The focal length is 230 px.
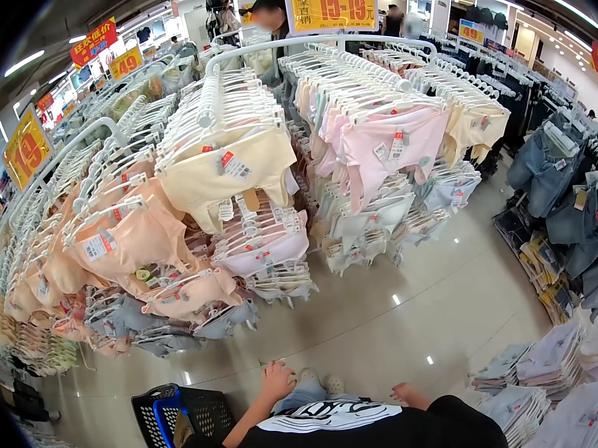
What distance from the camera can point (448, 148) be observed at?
0.643 m

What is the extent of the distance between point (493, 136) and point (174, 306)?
125.0 centimetres

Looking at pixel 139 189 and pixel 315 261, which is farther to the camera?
pixel 315 261

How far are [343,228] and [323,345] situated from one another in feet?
2.859

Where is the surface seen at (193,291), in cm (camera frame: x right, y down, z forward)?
(-33.2, 20.2, 64.7)

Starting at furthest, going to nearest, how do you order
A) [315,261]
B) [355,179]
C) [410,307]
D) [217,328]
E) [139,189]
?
[315,261]
[410,307]
[217,328]
[355,179]
[139,189]

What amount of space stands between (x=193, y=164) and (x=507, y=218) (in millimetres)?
2296

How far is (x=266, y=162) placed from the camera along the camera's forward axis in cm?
48.3

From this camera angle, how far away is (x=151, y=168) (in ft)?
1.440

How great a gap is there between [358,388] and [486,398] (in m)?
0.732

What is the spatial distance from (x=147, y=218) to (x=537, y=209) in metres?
2.022

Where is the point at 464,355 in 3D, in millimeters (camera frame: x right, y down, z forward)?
(1067, 847, 1037)

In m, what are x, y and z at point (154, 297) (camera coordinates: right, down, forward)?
(-0.462, 0.221, 0.598)

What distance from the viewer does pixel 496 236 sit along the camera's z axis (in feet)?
4.852

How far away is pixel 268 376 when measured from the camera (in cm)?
48.9

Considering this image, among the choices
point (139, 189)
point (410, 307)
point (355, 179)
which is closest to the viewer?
point (139, 189)

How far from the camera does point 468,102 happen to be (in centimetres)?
45.8

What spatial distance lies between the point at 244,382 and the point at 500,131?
5.809ft

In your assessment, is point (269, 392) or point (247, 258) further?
point (247, 258)

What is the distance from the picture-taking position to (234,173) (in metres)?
0.475

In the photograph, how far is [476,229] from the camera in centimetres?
150.6

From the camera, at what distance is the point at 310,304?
1.382 metres

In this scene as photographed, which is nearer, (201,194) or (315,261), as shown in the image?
(201,194)
